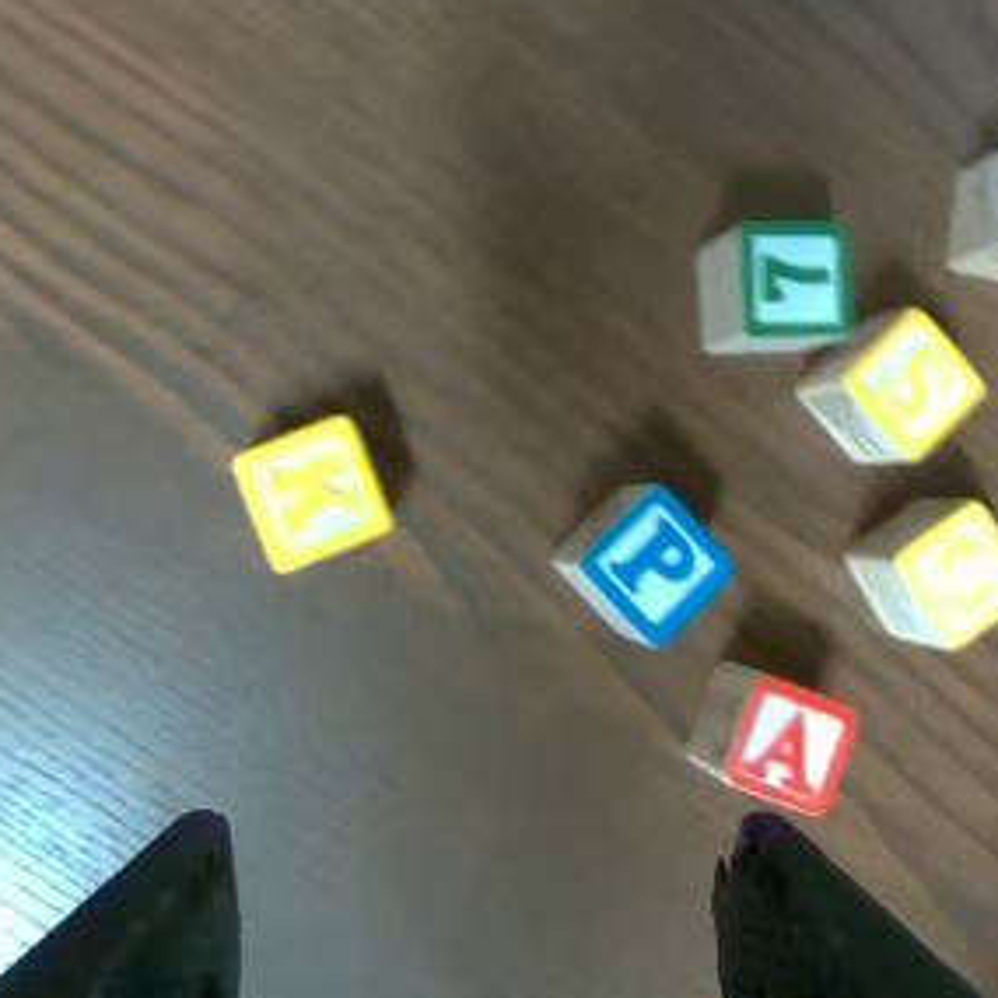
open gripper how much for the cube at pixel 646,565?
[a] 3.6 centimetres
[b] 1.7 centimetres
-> [a] 3.6 centimetres
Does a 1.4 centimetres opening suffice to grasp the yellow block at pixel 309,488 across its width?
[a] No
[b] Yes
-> [a] No
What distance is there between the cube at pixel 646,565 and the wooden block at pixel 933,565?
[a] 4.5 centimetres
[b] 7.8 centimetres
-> [b] 7.8 centimetres
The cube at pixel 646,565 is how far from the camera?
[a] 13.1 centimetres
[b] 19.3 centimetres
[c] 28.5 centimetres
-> [c] 28.5 centimetres
